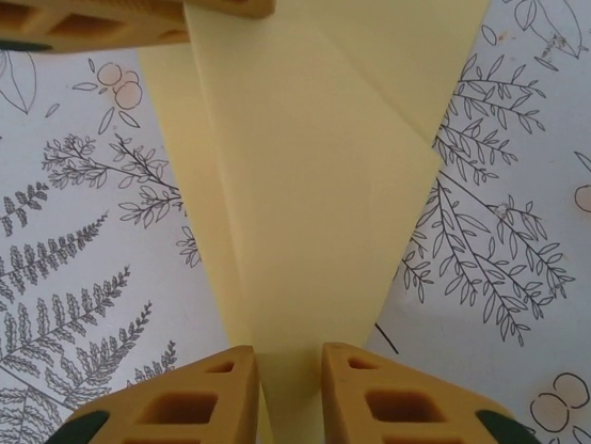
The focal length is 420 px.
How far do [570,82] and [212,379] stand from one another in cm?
13.0

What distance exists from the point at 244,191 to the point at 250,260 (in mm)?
17

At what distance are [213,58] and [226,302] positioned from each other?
2.58 inches

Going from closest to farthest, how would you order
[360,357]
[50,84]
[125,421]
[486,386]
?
[125,421]
[360,357]
[486,386]
[50,84]

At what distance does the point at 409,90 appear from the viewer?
12.0 centimetres

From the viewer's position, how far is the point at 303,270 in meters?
0.106

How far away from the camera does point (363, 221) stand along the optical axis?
0.111 m

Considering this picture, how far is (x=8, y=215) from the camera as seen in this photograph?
0.420 ft

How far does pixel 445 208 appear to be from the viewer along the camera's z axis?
0.121 m

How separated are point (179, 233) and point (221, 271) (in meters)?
0.017

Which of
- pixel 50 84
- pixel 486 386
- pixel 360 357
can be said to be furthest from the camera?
pixel 50 84

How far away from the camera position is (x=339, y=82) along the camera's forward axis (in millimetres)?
111

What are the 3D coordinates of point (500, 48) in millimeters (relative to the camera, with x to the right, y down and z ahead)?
(63, -54, 129)

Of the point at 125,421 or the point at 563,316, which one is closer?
the point at 125,421

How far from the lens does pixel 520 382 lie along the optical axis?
0.111 m

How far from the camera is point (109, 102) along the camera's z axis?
0.437 ft

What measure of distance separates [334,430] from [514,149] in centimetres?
9.4

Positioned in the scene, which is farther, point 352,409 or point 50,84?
point 50,84

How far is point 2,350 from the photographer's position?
0.395ft

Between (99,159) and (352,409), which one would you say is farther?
(99,159)

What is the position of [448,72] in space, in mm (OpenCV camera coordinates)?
(46, -45, 125)

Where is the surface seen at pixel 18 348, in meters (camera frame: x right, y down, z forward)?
(-0.080, 0.037, 0.120)

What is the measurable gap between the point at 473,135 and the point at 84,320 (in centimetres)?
12.6
